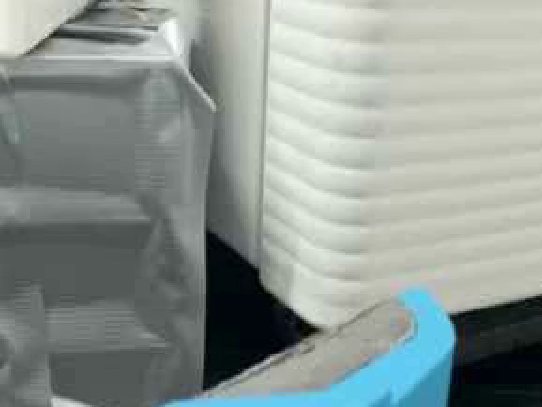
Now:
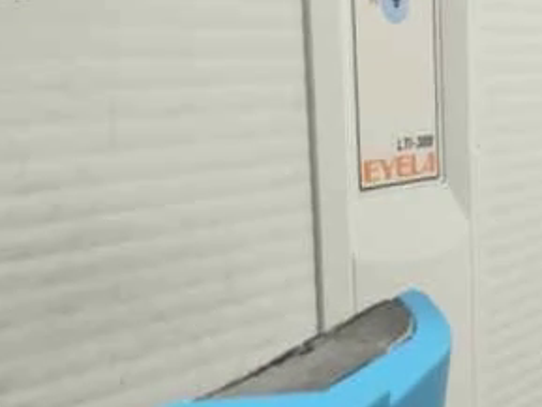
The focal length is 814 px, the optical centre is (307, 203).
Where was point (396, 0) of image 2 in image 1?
out of view
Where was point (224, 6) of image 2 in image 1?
out of view
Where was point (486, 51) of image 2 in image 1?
out of view
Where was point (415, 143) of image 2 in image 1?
out of view
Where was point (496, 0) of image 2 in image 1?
out of view
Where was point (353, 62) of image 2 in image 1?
out of view
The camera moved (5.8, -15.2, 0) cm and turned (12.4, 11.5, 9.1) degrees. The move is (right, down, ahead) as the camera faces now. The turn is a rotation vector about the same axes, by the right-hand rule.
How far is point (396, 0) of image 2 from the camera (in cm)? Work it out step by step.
Match in image 1: out of view, so can't triangulate
Depth by eye ≈ 23.5 cm
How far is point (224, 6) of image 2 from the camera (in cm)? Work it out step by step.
Match in image 1: out of view, so can't triangulate
Depth by eye ≈ 19.8 cm
